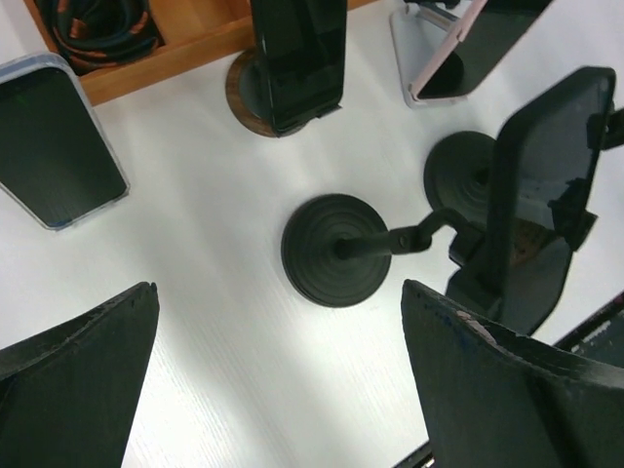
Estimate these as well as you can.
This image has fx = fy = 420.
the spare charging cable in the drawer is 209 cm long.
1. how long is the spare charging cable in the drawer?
it's 209 cm long.
2. is the spot at <258, 364> more distant from the lens than the spot at <404, 298>
yes
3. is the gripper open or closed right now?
the gripper is open, with a wide gap between its fingers.
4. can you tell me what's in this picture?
a robot gripper's two dark fingers reach over a white table holding several phone-like devices, some propped on round-based stands, with a wooden tray of black cable at the top.
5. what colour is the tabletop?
white
